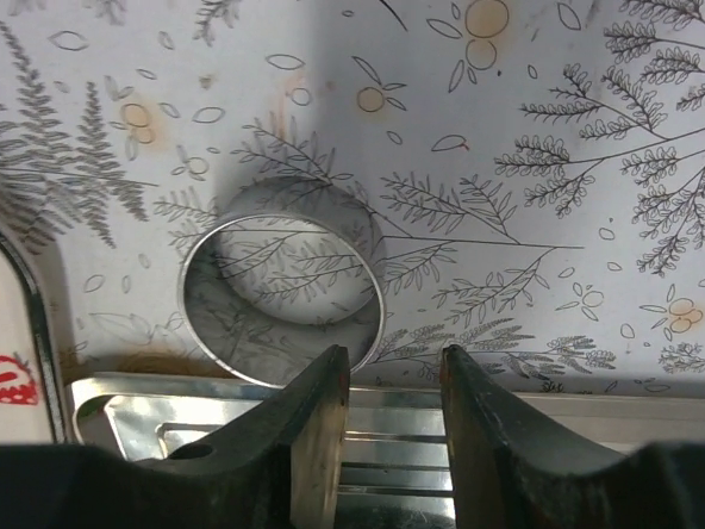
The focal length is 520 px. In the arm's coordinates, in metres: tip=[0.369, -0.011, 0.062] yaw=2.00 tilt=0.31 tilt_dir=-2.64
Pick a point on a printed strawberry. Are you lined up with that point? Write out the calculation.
Printed strawberry: pixel (0, 381)
Where the gripper would land: (398, 258)
Offset right in the picture ≈ -0.184 m
Offset up in the picture ≈ -0.063 m
Picture right, in the arm's axes = (cos(yaw), sin(yaw)) = (cos(2.00), sin(2.00)) = (-0.416, 0.909)
Picture up, in the arm's axes = (-sin(yaw), cos(yaw)) = (-0.909, -0.416)
Move = offset right × picture right + offset up × picture up = -0.184 × (-0.416, 0.909) + (-0.063) × (-0.909, -0.416) = (0.134, -0.141) m
New position = tip + move = (0.369, -0.011) + (0.134, -0.141) = (0.503, -0.152) m
Distance to move = √(0.134² + (-0.141)²) = 0.195 m
Lined up (within 0.02 m)? 0.195 ≥ 0.02, so no
